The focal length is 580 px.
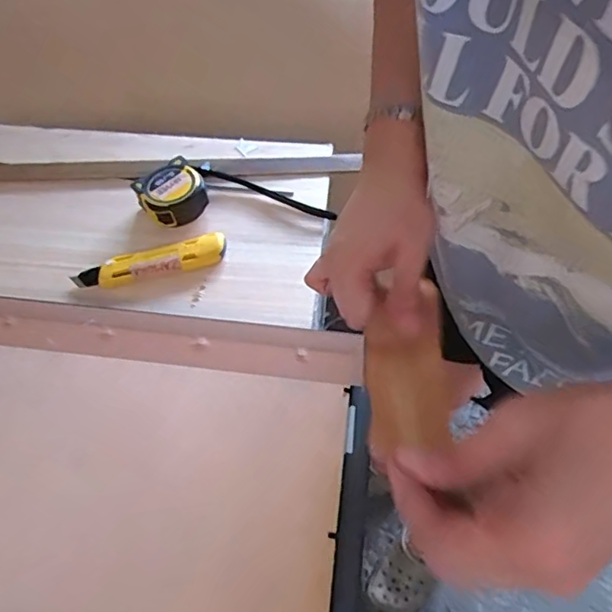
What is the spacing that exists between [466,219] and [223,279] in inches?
10.94

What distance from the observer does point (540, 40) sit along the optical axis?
26.0 centimetres

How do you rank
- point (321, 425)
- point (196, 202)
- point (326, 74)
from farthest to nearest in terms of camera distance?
1. point (326, 74)
2. point (196, 202)
3. point (321, 425)

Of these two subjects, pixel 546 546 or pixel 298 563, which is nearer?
pixel 546 546

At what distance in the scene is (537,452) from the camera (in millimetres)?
239

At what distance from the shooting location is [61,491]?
0.44 meters

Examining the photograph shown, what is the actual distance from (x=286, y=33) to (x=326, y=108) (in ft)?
0.71

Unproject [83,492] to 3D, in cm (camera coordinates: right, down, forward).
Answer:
(-17.3, 14.5, 44.7)

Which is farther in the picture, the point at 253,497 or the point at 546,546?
the point at 253,497

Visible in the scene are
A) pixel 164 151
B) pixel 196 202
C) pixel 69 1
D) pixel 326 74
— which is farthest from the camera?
pixel 326 74

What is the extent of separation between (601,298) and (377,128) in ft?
0.62

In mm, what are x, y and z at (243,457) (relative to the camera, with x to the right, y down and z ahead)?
(-51, 124, 469)

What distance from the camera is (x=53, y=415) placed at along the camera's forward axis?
478 millimetres

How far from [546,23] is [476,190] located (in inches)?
4.86

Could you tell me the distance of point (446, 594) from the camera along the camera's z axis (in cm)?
112.1

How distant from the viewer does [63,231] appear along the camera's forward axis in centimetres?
61.6

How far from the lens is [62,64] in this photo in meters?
1.15

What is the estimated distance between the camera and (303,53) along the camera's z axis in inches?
58.51

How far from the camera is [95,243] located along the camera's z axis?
61.1 centimetres

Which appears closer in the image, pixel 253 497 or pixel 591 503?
pixel 591 503

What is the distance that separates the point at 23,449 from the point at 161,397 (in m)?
0.11

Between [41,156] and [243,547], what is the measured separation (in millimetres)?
509

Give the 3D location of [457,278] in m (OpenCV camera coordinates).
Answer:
(0.112, -0.020, 0.424)
